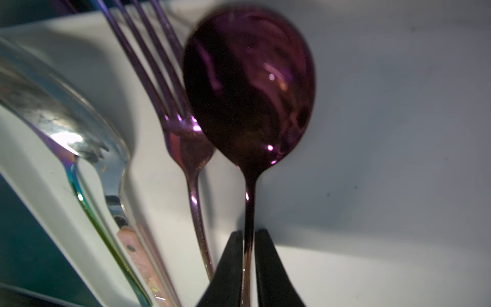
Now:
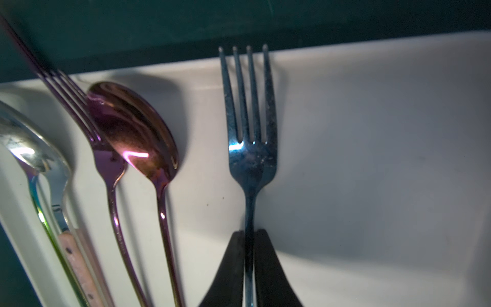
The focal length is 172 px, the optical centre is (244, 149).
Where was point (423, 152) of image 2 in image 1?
out of view
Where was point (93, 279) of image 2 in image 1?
[156, 272]
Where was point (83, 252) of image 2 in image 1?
[146, 247]
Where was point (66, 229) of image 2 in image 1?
[125, 225]
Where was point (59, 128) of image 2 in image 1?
[112, 96]
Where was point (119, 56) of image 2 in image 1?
out of view
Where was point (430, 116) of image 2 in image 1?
out of view
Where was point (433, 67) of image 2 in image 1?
out of view
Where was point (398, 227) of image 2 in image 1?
out of view
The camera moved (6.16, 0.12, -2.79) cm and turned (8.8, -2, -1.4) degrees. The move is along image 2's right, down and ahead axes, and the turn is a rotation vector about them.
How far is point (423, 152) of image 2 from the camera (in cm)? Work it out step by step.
Match in image 1: out of view, so can't triangulate
Estimated depth ≈ 7.1 cm
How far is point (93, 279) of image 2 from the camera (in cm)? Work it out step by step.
Match in image 1: (156, 272)
Lens distortion: small, but non-square pixels can throw off triangulation
Estimated depth ≈ 14.0 cm
